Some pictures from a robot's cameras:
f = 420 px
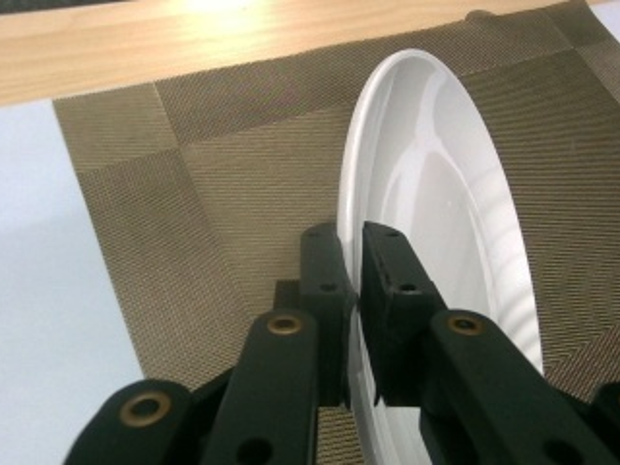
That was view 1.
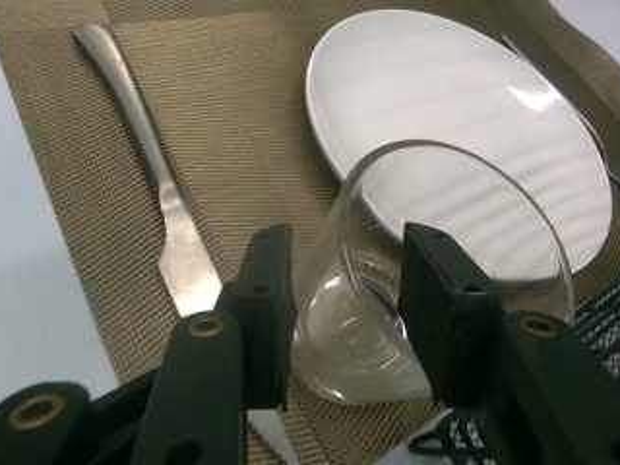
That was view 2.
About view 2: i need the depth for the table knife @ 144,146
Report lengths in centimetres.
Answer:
19.2 cm
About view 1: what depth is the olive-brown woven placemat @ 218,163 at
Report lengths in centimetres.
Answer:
24.1 cm
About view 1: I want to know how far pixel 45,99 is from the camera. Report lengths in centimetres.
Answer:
23.1 cm
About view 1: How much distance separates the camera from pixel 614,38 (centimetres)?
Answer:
38.8 cm
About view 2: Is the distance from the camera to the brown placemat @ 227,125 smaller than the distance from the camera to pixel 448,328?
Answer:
nope
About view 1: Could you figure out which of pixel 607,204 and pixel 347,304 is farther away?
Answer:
pixel 607,204
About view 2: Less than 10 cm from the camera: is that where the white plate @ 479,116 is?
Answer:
nope
